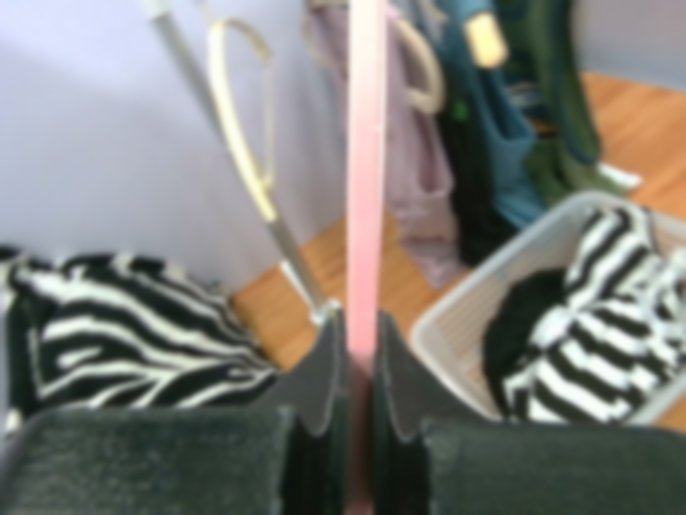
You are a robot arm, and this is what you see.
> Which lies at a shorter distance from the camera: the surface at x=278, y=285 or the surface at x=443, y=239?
The surface at x=443, y=239
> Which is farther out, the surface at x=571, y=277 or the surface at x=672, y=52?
The surface at x=672, y=52
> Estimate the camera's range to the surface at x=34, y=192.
722 millimetres
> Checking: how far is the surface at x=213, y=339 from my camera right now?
667 millimetres
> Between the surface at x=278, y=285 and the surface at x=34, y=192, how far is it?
427 millimetres
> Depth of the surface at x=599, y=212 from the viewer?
617 millimetres
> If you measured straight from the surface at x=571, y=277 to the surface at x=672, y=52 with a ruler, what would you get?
607 millimetres
